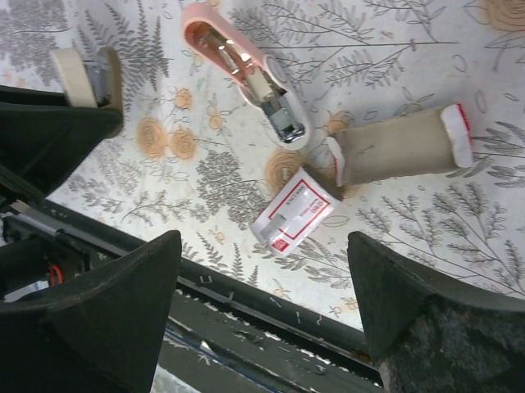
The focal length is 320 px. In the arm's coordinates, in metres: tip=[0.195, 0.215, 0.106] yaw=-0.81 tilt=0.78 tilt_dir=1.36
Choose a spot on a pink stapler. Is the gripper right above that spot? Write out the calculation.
Pink stapler: at (263, 82)
Spot straight below the gripper: (324, 200)
Gap right in the image ≈ -0.046 m
Gap up in the image ≈ 0.078 m
Image right, in the arm's axes = (cos(yaw), sin(yaw)) = (cos(-0.81), sin(-0.81)) = (0.689, -0.724)
Image up, in the arm's axes = (-sin(yaw), cos(yaw)) = (0.724, 0.689)
Move = gap right · image right + gap up · image up = -0.046 · (0.689, -0.724) + 0.078 · (0.724, 0.689) = (0.025, 0.087) m
New position = tip + move = (0.195, 0.215) + (0.025, 0.087) = (0.220, 0.302) m
Length of the move = √(0.025² + 0.087²) = 0.091 m
Lined up (within 0.02 m)? 0.091 ≥ 0.02, so no
